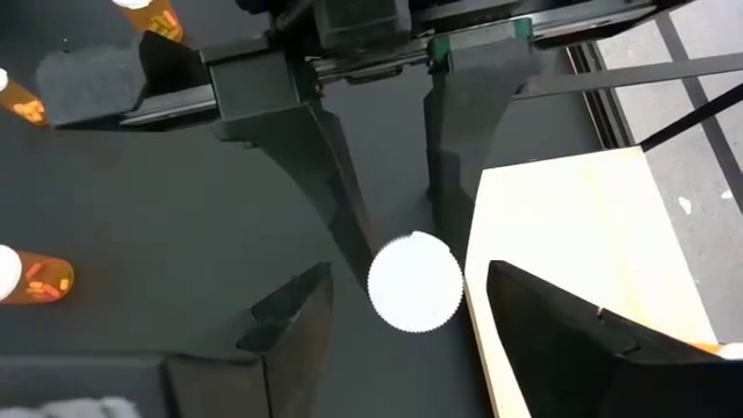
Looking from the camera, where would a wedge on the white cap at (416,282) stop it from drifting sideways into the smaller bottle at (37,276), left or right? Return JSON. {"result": "left"}
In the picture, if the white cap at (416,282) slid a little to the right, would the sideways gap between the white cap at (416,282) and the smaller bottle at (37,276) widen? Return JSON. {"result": "yes"}
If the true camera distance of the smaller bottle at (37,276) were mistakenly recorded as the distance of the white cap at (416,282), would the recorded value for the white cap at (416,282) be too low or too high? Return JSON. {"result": "too high"}
